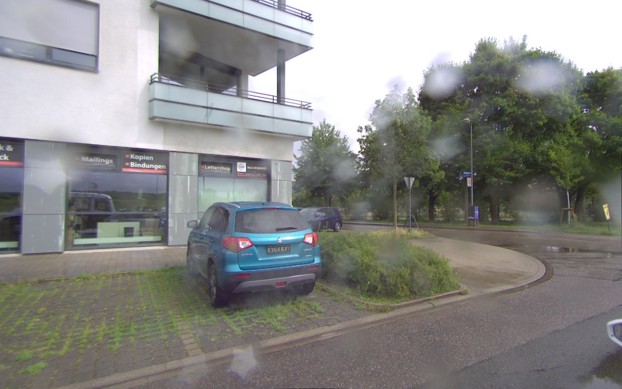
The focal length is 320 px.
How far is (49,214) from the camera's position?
29.6ft

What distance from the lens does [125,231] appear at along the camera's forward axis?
1020cm

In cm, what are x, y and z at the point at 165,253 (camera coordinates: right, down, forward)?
(-490, 181, 1056)

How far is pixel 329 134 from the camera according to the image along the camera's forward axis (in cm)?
3510

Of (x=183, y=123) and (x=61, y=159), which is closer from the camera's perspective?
(x=61, y=159)

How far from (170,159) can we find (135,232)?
259 cm

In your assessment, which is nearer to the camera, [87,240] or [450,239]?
[87,240]

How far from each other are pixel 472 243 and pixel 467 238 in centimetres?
210

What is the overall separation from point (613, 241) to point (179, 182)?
57.3ft

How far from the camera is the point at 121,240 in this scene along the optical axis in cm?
1011

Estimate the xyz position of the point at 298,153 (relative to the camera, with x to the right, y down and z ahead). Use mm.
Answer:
(-1594, -4563, 34711)

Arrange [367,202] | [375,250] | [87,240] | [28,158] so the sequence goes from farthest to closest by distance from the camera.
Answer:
[367,202] → [87,240] → [28,158] → [375,250]

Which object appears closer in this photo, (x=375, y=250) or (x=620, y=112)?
(x=375, y=250)

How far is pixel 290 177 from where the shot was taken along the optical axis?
12908 mm

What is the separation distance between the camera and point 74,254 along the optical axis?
9242 millimetres

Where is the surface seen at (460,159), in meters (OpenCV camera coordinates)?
(10.95, -2.65, 23.75)

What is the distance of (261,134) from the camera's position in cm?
1229

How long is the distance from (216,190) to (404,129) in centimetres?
885

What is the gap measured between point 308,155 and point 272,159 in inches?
902

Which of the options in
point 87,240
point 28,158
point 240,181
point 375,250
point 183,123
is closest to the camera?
point 375,250

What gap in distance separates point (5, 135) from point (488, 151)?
990 inches

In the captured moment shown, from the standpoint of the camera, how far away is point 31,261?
8715 millimetres

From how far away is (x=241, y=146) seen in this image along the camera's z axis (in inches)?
468
